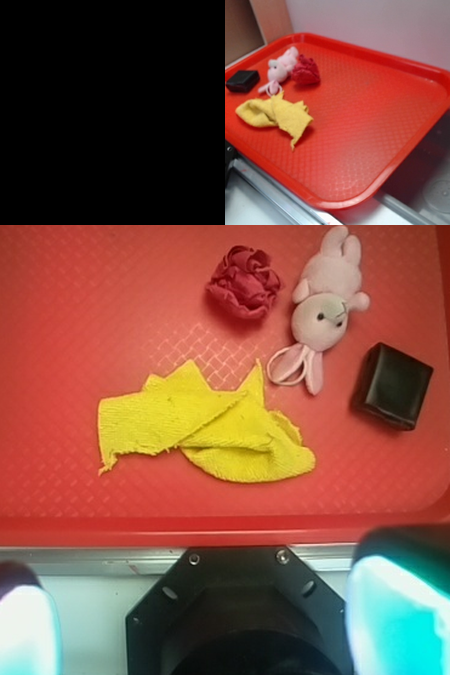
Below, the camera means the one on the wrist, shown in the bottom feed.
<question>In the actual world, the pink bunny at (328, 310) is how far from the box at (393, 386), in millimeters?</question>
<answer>67 mm</answer>
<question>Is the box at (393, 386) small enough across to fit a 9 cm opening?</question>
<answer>Yes</answer>
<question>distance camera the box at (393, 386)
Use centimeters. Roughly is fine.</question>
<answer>26 cm</answer>
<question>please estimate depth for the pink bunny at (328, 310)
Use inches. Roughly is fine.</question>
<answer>10 in</answer>
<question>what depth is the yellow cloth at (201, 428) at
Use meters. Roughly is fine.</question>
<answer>0.27 m</answer>
